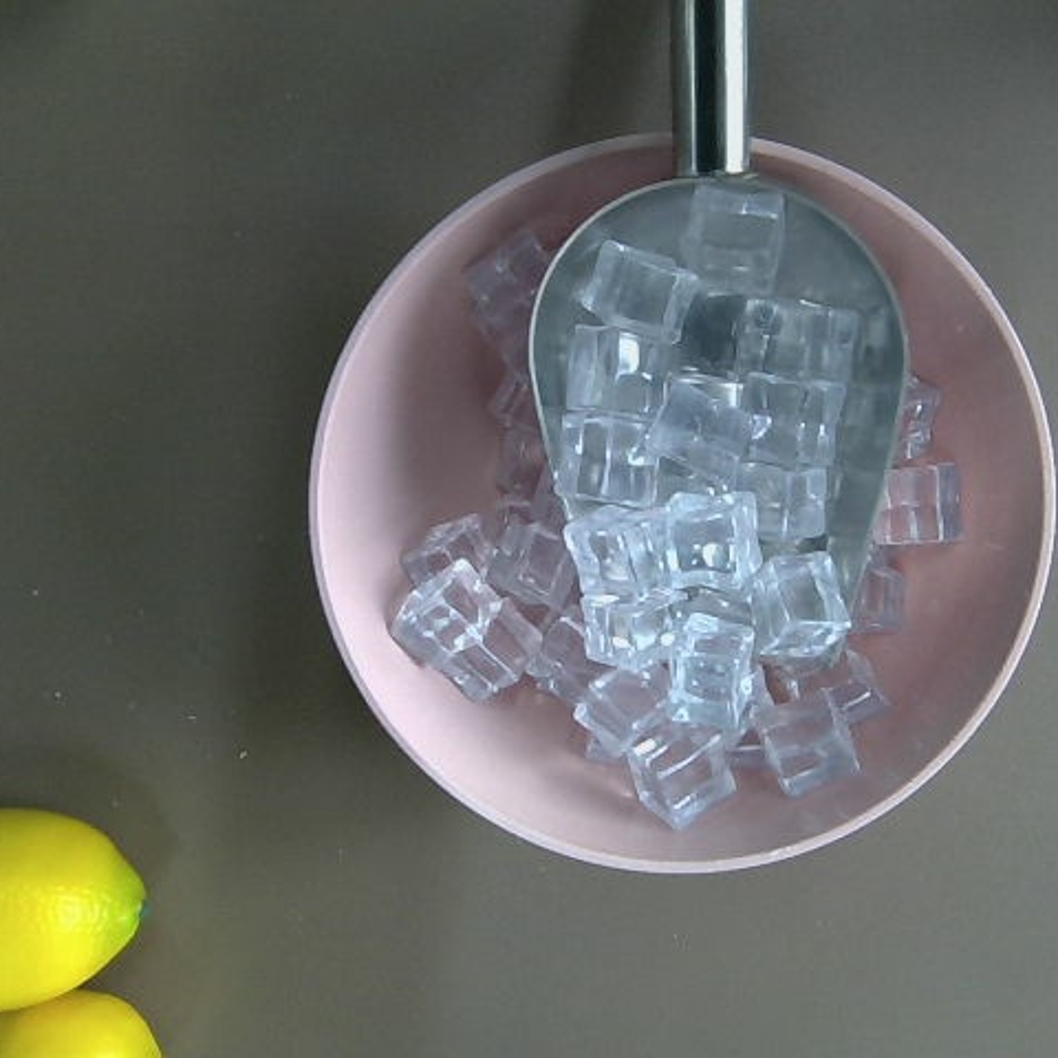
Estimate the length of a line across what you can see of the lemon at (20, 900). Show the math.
Physical size ≈ 6.5 cm
Endpoints: (20, 810), (20, 1006)
Size in pixels = 1006 − 810 = 196 px
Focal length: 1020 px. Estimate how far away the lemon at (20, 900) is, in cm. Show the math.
Distance from the camera = focal length × physical size ÷ size in pixels = 1020 × 6.5 ÷ 196 = 33.8 cm
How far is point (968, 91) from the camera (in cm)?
35.0
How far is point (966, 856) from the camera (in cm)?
38.3
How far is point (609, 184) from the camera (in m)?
0.277
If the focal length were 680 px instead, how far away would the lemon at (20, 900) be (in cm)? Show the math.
Distance from the camera = focal length × physical size ÷ size in pixels = 680 × 6.5 ÷ 196 = 22.6 cm
